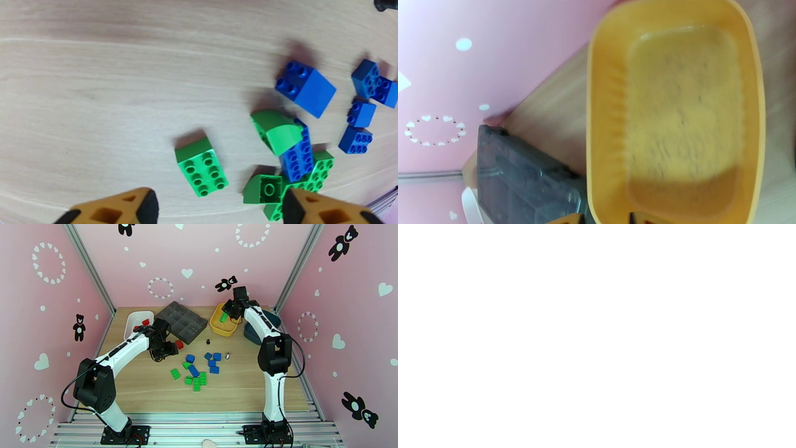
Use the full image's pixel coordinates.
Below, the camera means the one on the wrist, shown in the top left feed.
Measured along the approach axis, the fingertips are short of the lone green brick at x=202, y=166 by seventy-three millimetres.
